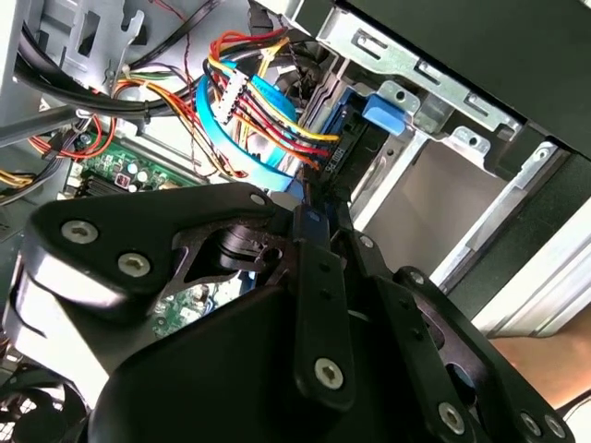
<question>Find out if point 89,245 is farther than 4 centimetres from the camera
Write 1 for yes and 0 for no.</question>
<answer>1</answer>
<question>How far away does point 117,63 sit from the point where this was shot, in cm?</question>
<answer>Maybe 23.6 centimetres.</answer>
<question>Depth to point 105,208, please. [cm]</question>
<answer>7.7 centimetres.</answer>
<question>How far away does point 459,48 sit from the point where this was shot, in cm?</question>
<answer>Maybe 12.4 centimetres.</answer>
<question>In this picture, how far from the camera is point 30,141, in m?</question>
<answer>Its depth is about 0.265 metres.</answer>
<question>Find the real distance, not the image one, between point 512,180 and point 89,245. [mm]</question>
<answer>Around 153 millimetres, point to point.</answer>
